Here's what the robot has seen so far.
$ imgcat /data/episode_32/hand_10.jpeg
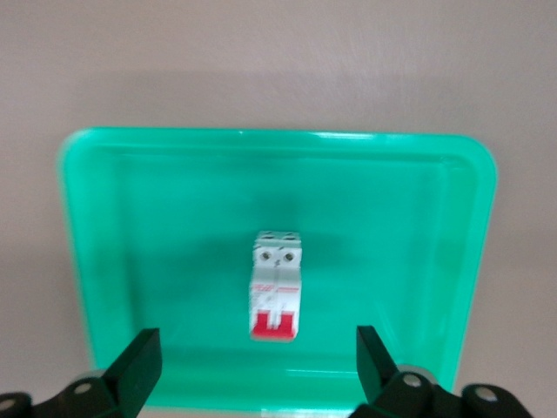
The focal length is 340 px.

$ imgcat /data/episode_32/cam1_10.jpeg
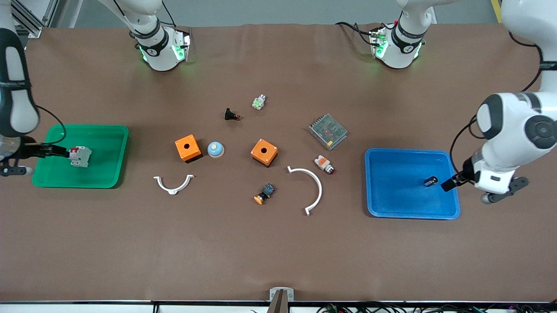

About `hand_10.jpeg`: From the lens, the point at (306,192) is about 0.29 m away.
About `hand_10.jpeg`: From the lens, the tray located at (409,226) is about 0.30 m away.
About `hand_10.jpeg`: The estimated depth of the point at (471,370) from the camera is 0.34 m.
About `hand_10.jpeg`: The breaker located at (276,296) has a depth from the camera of 0.25 m.
